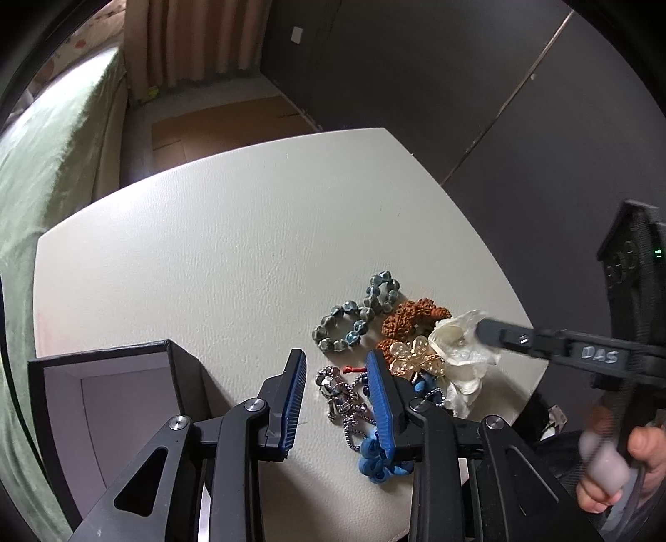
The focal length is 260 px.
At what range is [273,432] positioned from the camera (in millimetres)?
64

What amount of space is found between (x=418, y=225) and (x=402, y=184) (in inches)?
2.09

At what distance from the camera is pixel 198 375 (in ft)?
0.42

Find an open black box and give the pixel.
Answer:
[104,400]

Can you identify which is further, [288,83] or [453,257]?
[288,83]

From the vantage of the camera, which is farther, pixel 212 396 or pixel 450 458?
pixel 212 396

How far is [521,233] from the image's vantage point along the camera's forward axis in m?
0.47

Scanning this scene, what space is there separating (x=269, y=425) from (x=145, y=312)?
0.14 m

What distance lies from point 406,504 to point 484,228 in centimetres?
61.8

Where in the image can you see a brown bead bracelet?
[412, 317]

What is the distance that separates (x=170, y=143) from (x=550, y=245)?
1.27m

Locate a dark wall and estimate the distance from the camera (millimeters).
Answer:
(416, 83), 506 millimeters

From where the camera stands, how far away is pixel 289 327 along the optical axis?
166 mm

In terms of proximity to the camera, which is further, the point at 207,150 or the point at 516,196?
the point at 207,150

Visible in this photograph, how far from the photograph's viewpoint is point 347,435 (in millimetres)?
146

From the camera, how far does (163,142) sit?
737 mm

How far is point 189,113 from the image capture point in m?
0.83

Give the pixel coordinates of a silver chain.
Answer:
(341, 395)

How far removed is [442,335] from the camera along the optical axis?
0.16 meters

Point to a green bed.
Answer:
[41,166]

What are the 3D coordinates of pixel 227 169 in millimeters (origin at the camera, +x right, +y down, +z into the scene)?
(-98, -111, 204)

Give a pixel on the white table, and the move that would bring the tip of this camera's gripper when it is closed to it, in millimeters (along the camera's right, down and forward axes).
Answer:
(208, 250), offset (-92, -63, 40)

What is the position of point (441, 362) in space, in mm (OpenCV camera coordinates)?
(68, 46, 149)
